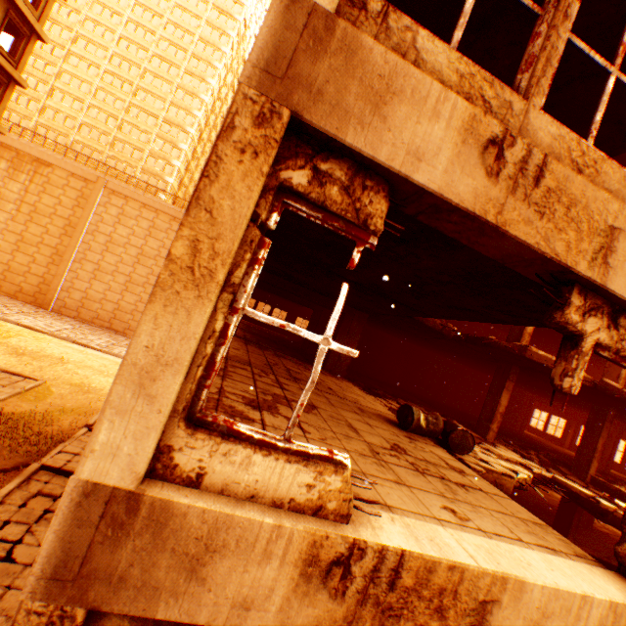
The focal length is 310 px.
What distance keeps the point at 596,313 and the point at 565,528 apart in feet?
47.3

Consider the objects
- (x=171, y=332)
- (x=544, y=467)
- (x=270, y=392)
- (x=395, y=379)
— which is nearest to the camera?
(x=171, y=332)

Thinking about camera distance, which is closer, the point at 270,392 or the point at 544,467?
the point at 270,392

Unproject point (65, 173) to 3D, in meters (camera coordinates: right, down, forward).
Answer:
(-31.66, -17.80, 39.97)

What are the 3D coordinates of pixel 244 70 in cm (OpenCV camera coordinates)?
(-39, -138, 178)

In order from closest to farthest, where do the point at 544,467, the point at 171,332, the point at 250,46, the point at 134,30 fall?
the point at 171,332, the point at 544,467, the point at 134,30, the point at 250,46

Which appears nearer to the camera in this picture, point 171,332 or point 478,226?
point 171,332

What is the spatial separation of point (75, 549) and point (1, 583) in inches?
525

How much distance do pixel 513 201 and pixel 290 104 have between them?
1.67 m

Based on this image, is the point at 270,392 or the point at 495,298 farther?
the point at 270,392

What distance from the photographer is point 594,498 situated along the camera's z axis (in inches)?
310

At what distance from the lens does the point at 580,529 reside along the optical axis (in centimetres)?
1516

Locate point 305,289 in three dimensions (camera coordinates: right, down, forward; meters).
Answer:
(-0.28, -0.92, 12.03)

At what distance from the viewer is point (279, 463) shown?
2047mm

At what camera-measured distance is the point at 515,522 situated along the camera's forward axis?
12.1 feet

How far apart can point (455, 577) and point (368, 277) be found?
192 inches

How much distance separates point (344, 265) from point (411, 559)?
189 inches

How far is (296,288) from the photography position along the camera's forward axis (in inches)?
471

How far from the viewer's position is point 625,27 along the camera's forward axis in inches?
106

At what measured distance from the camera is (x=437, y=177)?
82.4 inches

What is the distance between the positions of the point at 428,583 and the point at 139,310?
47.2 m

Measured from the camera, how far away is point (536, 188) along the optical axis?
2.28m

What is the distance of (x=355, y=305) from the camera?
37.5ft
